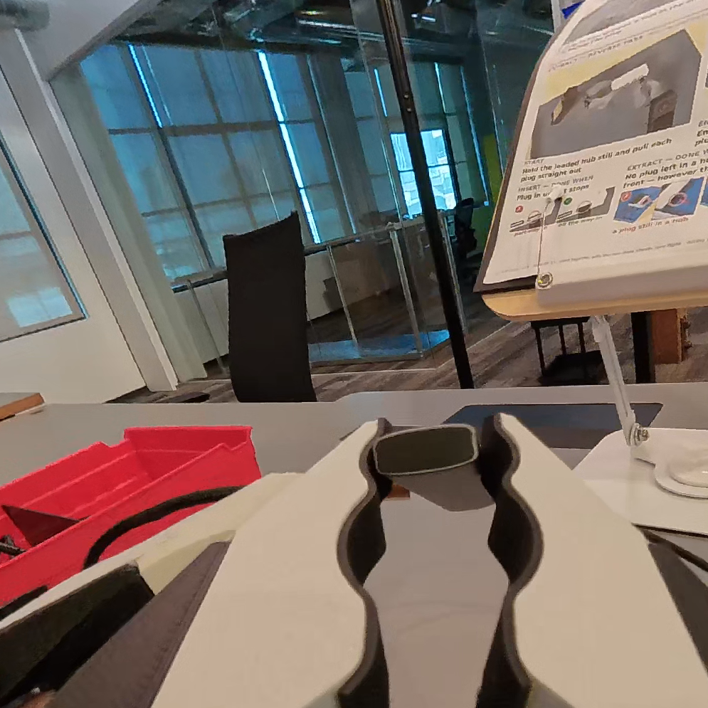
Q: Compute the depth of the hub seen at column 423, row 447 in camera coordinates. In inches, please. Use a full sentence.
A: Looking through the camera, the hub seen at column 423, row 447 is about 5.0 inches away.
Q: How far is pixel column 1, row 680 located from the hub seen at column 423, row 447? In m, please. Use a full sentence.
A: The Euclidean distance from pixel column 1, row 680 to the hub seen at column 423, row 447 measures 0.103 meters.
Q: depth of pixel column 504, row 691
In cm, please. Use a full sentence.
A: Looking through the camera, pixel column 504, row 691 is about 6.7 centimeters away.
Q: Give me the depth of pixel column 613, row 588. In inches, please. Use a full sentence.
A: The estimated depth of pixel column 613, row 588 from the camera is 2.9 inches.
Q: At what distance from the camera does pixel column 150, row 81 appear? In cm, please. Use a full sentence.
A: Pixel column 150, row 81 has a depth from the camera of 595.7 centimeters.
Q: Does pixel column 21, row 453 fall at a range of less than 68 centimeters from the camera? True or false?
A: false
